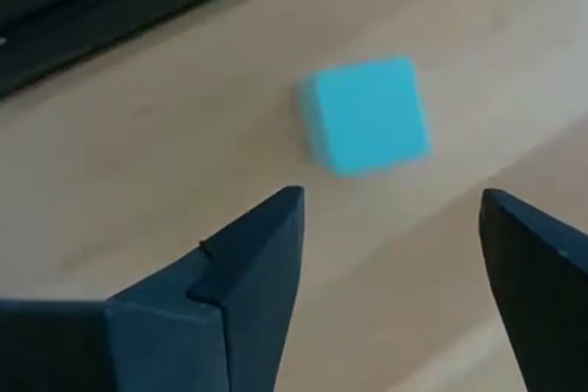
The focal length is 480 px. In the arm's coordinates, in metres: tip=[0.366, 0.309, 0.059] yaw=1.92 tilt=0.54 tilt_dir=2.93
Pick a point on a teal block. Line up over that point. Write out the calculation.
Teal block: at (363, 108)
Where the gripper would land: (331, 203)
Error right in the picture ≈ 0.001 m
Error up in the picture ≈ 0.027 m
Picture right, in the arm's axes = (cos(yaw), sin(yaw)) = (cos(1.92), sin(1.92)) = (-0.342, 0.940)
Picture up, in the arm's axes = (-sin(yaw), cos(yaw)) = (-0.940, -0.342)
Move = error right · picture right + error up · picture up = 0.001 · (-0.342, 0.940) + 0.027 · (-0.940, -0.342) = (-0.026, -0.008) m
Goal = tip + move = (0.366, 0.309) + (-0.026, -0.008) = (0.340, 0.301) m
Distance to move = √((-0.026)² + (-0.008)²) = 0.027 m
Lined up before moving (within 0.02 m)? 0.027 ≥ 0.02, so no
